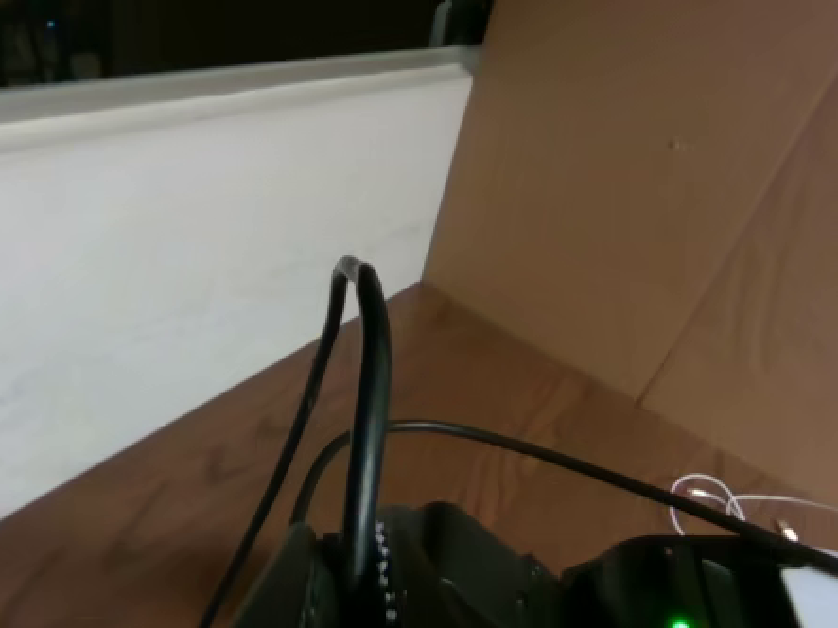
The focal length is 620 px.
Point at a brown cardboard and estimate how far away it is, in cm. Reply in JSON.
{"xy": [642, 104], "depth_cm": 76.9}
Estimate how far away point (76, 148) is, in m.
0.463
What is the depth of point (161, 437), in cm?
70.5
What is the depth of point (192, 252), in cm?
61.6
